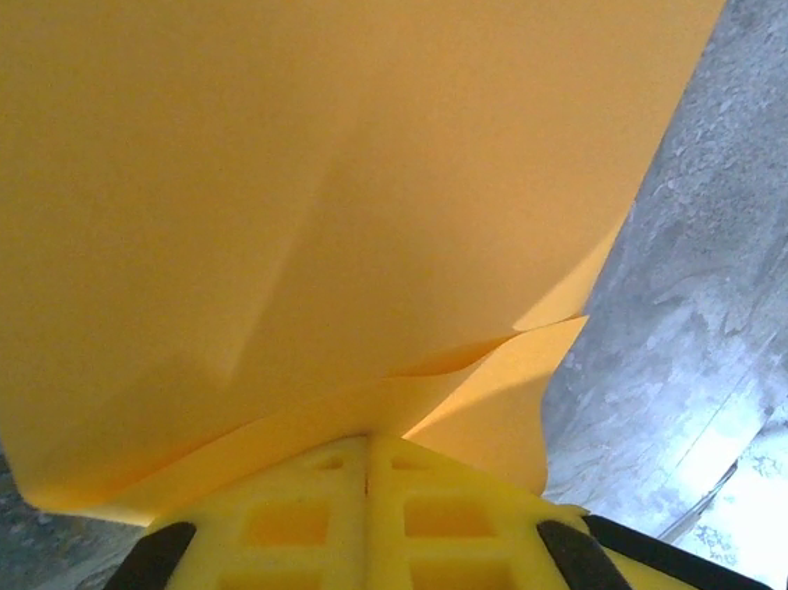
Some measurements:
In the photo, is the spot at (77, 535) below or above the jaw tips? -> Below
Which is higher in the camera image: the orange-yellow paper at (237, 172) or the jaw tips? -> The orange-yellow paper at (237, 172)
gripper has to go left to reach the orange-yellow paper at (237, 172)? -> Yes
